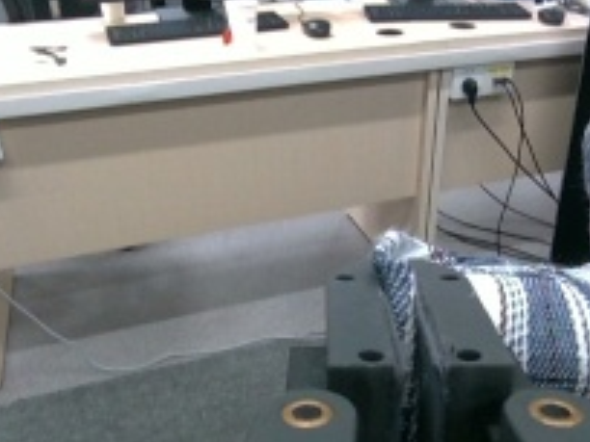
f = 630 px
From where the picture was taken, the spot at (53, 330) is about 1.8 m away.
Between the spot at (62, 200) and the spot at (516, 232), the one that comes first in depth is the spot at (62, 200).
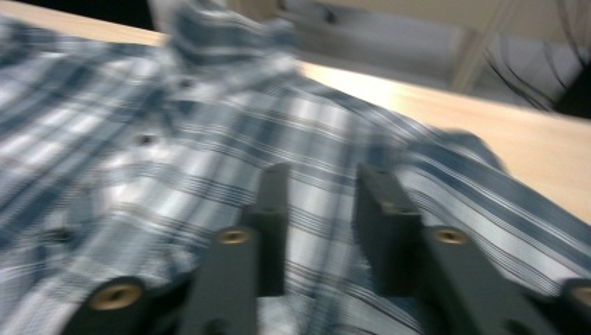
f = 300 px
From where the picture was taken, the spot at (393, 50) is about 1.8 m away.
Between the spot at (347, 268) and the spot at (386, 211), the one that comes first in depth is the spot at (386, 211).
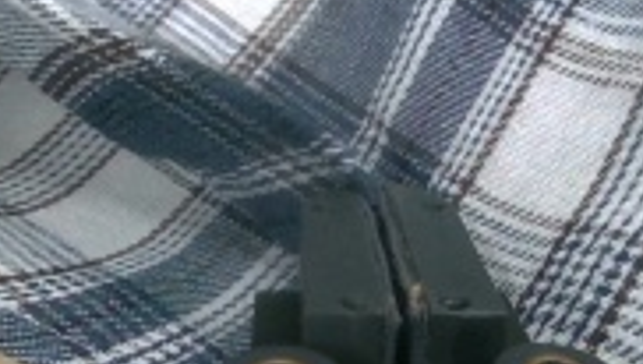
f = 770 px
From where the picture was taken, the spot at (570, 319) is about 0.1 m away.
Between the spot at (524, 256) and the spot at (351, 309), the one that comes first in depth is the spot at (351, 309).
